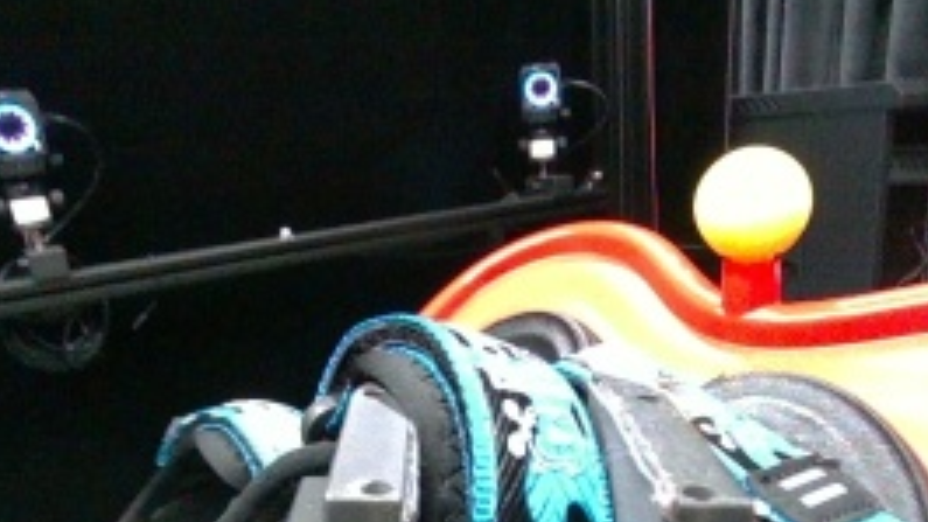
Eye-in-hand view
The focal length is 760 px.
Question: Point to a ball knob, then give the depth in cm.
Answer: (751, 204), 21.9cm

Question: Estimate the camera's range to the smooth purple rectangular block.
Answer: No smooth purple rectangular block in view, so I can't say.

